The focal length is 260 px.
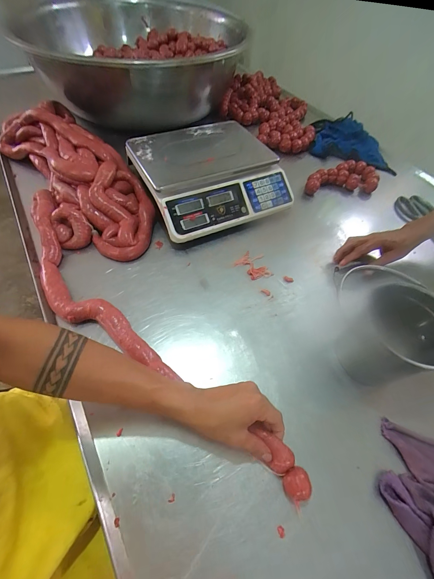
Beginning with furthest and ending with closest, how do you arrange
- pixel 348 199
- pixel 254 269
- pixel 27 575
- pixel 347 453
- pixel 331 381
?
pixel 348 199 > pixel 254 269 > pixel 331 381 > pixel 347 453 > pixel 27 575

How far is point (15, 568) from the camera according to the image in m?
0.29

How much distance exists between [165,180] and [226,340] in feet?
1.23

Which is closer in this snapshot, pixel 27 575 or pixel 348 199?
pixel 27 575

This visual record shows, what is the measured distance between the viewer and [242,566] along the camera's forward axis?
0.32m

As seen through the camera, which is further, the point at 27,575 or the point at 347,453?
the point at 347,453

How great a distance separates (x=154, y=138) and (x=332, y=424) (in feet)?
2.39

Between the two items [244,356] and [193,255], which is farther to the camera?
[193,255]

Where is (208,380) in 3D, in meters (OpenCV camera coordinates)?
(-0.014, 0.152, 0.442)

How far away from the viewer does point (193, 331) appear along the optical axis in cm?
49.3

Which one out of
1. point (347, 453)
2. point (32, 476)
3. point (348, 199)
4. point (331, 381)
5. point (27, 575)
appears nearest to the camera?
point (27, 575)

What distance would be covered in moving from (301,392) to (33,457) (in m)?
0.41

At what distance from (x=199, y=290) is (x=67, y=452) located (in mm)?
340

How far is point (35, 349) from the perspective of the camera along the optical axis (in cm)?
28.7

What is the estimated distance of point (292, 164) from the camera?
88.1 centimetres

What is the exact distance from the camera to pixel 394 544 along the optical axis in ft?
1.11

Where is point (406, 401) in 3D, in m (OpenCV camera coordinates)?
(0.321, 0.190, 0.449)

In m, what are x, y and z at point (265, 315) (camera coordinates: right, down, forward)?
(0.094, 0.050, 0.517)

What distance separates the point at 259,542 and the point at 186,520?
0.10 m

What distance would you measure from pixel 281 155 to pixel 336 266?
19.17 inches

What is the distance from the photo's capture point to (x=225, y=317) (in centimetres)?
51.2

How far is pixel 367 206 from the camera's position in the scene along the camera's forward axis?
28.26 inches

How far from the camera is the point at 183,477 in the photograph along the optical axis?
1.203ft
